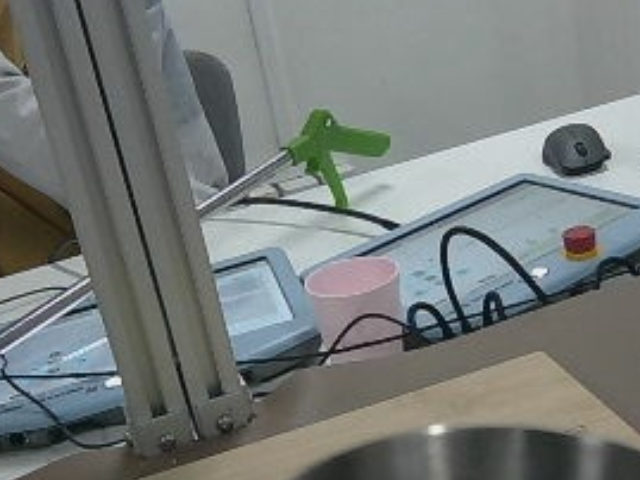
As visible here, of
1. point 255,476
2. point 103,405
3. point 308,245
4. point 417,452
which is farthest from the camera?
point 308,245

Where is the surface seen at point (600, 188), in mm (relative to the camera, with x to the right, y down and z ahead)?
(302, -55, 1175)

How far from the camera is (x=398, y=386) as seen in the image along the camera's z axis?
0.633 metres

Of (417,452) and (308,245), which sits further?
(308,245)

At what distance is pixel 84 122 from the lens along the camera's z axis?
0.558 meters

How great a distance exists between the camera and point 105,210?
0.574 m

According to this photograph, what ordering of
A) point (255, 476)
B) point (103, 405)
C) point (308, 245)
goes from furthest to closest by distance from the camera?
point (308, 245) → point (103, 405) → point (255, 476)

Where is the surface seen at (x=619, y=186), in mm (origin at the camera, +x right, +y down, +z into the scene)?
(322, -58, 1172)

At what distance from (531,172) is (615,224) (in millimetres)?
277

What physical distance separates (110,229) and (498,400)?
0.220 m

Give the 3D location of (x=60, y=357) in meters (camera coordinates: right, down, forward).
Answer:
(-0.224, 0.102, 0.971)

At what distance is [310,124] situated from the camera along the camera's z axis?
4.084ft

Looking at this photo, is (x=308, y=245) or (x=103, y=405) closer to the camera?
(x=103, y=405)

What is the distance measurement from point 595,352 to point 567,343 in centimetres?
2.1

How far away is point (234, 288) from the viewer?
1.033 metres

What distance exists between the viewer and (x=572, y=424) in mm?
536

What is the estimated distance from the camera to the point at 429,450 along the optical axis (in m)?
0.248

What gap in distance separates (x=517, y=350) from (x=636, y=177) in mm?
596

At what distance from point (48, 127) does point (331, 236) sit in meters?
0.629

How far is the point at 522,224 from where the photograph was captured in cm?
105.1

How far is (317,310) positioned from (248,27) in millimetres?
1796

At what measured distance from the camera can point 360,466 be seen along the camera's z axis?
0.243 meters
